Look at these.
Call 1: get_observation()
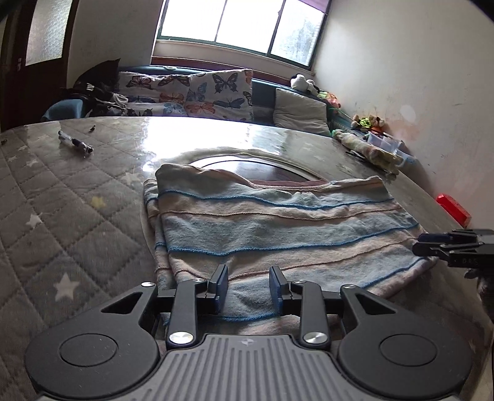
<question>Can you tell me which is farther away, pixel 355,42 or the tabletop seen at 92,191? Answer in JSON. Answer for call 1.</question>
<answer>{"result": "pixel 355,42"}</answer>
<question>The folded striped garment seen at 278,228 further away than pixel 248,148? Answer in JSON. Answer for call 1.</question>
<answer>{"result": false}</answer>
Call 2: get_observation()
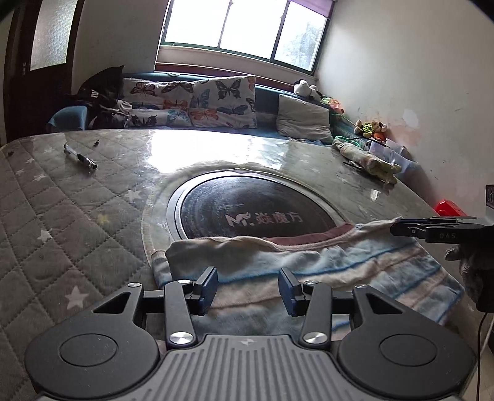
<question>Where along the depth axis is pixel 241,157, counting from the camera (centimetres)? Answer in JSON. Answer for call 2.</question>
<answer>{"result_cm": 45.6}</answer>
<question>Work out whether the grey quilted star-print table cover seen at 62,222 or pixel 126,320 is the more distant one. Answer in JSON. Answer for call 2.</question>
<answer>{"result": "grey quilted star-print table cover seen at 62,222"}</answer>
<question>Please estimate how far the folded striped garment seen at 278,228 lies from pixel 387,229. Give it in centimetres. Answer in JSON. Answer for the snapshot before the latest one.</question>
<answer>{"result_cm": 17.2}</answer>
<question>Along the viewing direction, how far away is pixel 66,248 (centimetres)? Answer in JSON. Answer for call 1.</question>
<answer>{"result_cm": 15.8}</answer>
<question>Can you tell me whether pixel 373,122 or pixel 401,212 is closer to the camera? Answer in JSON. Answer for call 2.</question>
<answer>{"result": "pixel 401,212"}</answer>
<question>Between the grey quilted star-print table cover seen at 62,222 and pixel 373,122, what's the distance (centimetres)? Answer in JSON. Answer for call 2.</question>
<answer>{"result_cm": 241.1}</answer>
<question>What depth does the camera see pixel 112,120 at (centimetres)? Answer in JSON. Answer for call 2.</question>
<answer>{"result_cm": 115.0}</answer>
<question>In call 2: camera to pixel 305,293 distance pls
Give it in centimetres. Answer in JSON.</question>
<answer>{"result_cm": 10.4}</answer>
